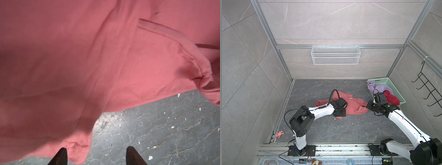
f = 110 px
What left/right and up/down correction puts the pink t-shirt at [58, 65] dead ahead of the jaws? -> left 32 millimeters, up 63 millimeters
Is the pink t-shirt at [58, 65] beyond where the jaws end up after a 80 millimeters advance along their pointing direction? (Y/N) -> N
